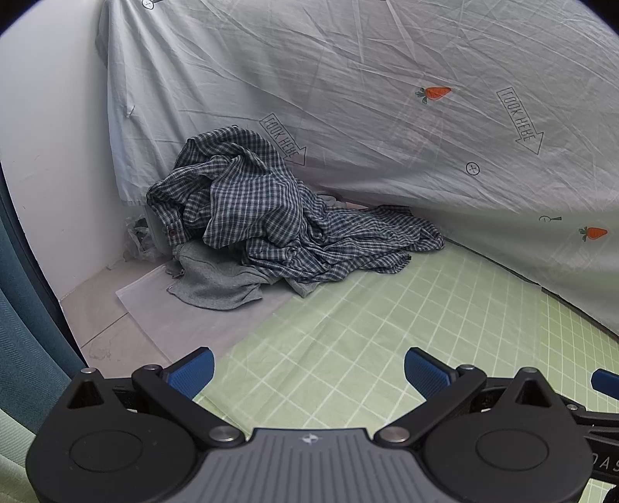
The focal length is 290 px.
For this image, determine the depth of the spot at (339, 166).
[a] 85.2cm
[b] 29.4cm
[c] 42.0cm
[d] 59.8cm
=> [d]
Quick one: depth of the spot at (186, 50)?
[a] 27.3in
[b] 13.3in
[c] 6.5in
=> [b]
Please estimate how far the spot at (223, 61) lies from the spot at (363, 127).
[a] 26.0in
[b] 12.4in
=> [b]
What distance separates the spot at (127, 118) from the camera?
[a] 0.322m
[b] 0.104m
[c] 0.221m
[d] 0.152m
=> [a]
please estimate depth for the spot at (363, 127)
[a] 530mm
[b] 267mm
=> [a]
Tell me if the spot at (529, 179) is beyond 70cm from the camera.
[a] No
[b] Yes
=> [a]
